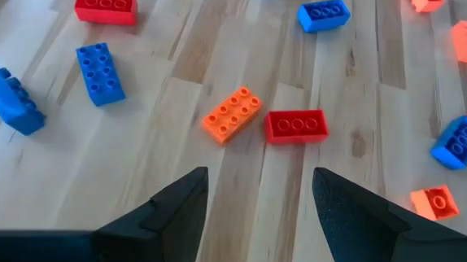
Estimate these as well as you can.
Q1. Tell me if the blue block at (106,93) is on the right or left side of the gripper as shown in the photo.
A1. left

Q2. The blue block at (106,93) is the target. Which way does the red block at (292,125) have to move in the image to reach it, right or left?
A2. left

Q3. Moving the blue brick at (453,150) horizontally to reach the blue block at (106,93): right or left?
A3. left

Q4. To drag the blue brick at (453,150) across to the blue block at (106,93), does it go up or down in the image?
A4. up

